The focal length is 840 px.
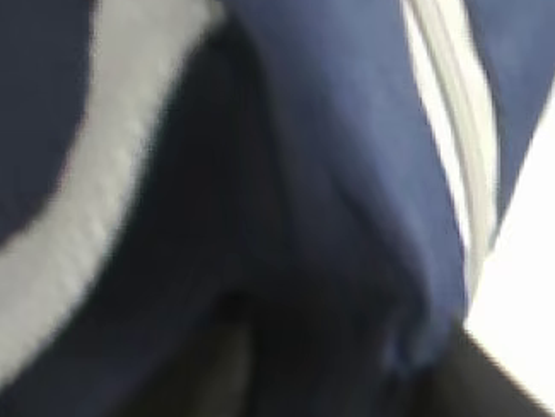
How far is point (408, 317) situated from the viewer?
0.329ft

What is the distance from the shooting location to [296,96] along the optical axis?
0.319 feet

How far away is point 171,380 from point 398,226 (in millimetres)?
31

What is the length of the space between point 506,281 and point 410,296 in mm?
325

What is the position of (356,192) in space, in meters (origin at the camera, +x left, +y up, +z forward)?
(-0.009, 0.002, 0.098)

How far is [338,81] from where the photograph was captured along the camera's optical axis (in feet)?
0.317

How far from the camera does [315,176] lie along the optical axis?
0.099 meters

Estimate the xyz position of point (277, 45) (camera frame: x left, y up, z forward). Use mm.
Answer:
(0, 19, 97)

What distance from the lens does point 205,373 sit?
0.306 feet

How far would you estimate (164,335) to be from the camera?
0.415 ft

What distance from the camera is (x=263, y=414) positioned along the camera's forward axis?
0.367ft

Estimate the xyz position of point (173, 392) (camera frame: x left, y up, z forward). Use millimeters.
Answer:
(11, -19, 89)

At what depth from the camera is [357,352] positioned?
103 mm

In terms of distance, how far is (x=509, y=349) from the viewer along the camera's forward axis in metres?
0.391
